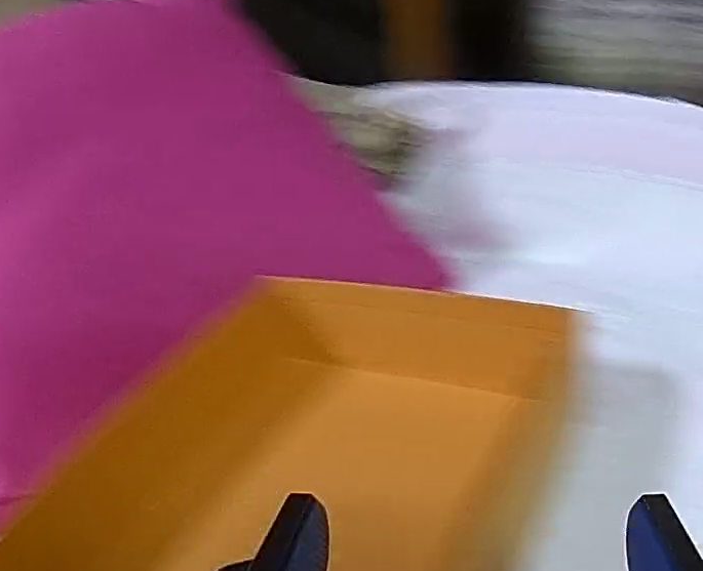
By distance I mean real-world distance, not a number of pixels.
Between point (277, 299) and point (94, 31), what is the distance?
24.9cm

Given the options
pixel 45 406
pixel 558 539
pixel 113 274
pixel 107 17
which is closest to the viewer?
pixel 558 539

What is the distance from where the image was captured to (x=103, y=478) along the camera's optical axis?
11.22 inches

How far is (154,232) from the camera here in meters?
0.362

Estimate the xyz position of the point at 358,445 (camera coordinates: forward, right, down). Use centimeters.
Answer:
(32.3, 0.3, 8.3)

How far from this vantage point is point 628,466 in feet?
0.882

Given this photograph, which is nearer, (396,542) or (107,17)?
(396,542)

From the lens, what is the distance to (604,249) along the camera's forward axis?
50.0 centimetres

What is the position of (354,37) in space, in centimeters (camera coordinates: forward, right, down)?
(87.7, -0.7, -36.3)

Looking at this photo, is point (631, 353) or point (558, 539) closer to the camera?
point (558, 539)

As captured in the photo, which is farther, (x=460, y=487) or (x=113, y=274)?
(x=113, y=274)

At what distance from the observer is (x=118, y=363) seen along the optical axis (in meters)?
0.334

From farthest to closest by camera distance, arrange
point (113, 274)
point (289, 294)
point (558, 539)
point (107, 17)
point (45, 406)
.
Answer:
point (107, 17) > point (289, 294) > point (113, 274) > point (45, 406) > point (558, 539)

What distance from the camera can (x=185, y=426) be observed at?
1.085ft

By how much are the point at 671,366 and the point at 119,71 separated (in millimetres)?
405

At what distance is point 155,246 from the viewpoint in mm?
360

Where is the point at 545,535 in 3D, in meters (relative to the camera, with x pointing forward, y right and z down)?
(0.246, 0.081, 0.107)

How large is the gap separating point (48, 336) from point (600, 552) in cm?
29.6

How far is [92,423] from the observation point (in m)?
0.327

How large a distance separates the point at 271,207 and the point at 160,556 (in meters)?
0.228

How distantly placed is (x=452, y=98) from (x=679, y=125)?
0.238 metres

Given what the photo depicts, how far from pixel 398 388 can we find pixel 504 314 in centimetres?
8.5

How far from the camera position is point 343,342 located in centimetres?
38.1
